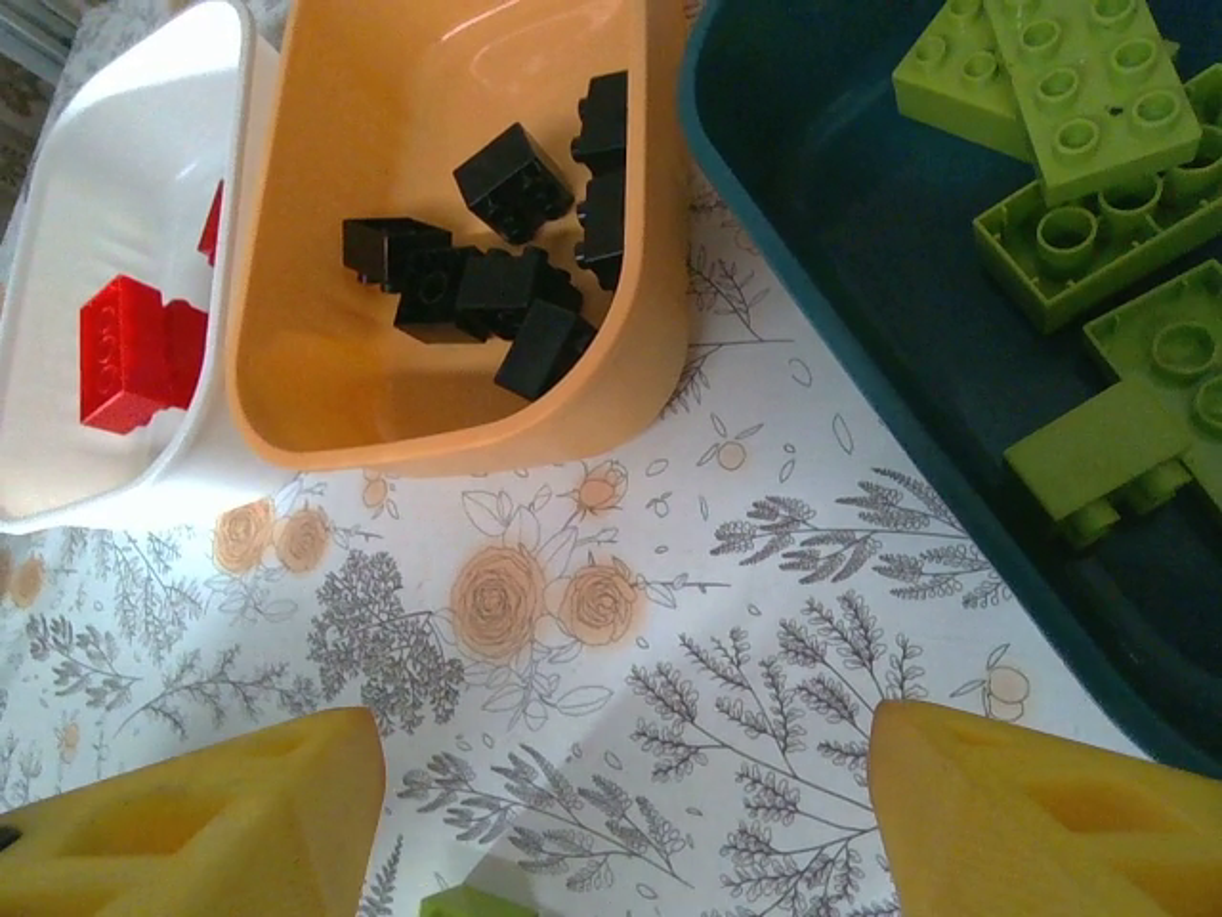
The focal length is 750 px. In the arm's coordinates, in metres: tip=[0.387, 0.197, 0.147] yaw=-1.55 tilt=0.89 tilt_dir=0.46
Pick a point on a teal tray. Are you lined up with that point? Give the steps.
Teal tray: at (821, 201)
Going straight down, the gripper lands at: (843, 727)
Error right in the picture ≈ 0.013 m (measured parallel to the ground, though from here the point appears left of the landing spot)
Error up in the picture ≈ 0.160 m
Picture right, in the arm's axes = (cos(yaw), sin(yaw)) = (cos(-1.55), sin(-1.55)) = (0.021, -1.000)
Picture up, in the arm's axes = (-sin(yaw), cos(yaw)) = (1.000, 0.021)
Move = error right × picture right + error up × picture up = 0.013 × (0.021, -1.000) + 0.160 × (1.000, 0.021) = (0.160, -0.010) m
Goal = tip + move = (0.387, 0.197) + (0.160, -0.010) = (0.547, 0.187) m
Length of the move = √(0.160² + (-0.010)²) = 0.160 m
Lined up (within 0.02 m)? 0.160 ≥ 0.02, so no
